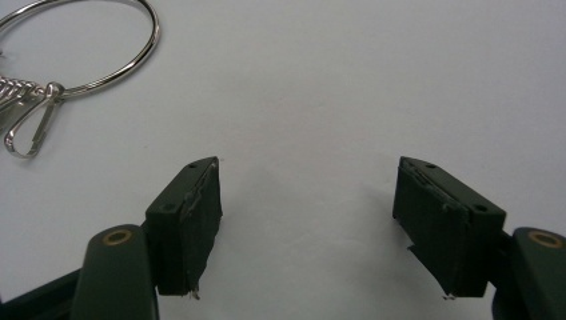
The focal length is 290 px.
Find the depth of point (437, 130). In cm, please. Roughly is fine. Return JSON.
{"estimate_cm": 13}
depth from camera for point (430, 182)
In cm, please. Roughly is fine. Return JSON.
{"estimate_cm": 8}
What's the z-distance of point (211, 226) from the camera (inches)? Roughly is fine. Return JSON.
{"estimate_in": 3}
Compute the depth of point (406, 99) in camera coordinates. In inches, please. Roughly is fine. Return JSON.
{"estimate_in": 5}
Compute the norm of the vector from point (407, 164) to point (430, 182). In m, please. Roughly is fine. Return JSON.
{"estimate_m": 0.01}
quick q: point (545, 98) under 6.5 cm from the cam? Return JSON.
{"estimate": false}
